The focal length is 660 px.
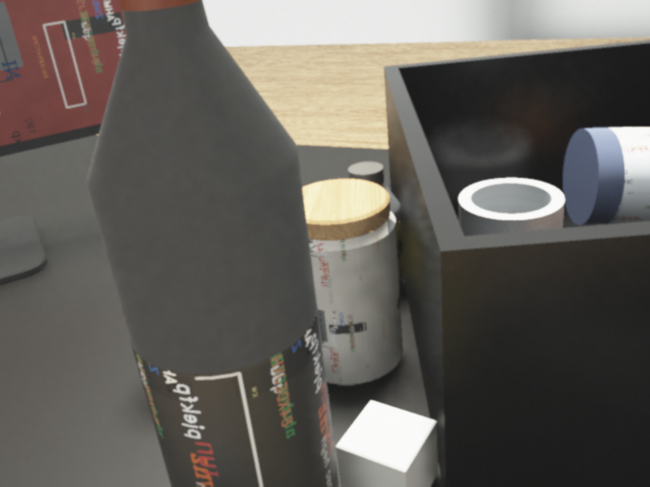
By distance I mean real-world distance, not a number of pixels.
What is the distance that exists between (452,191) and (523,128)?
98 millimetres

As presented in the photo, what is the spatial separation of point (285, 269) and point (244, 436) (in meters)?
0.079

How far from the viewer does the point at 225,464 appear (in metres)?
0.297

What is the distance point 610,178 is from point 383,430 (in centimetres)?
19.8

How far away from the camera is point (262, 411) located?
0.288 metres

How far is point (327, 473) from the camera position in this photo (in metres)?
0.336

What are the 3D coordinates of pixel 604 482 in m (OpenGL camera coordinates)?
(0.161, -0.138, -0.385)

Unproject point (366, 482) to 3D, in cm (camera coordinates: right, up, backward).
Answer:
(2.4, -13.8, -38.5)

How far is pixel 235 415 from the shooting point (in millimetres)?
285

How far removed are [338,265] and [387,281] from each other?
43 millimetres

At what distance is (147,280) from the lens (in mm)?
258

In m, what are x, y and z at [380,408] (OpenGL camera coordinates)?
(0.034, -0.101, -0.409)

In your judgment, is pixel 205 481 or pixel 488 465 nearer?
pixel 205 481

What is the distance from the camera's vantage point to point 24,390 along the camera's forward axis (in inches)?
20.91

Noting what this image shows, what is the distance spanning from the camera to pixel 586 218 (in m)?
0.406

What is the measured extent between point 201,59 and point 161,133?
0.032 metres

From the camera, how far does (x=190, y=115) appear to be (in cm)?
24.0

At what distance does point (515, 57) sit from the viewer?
0.654m

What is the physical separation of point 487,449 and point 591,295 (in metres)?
0.109
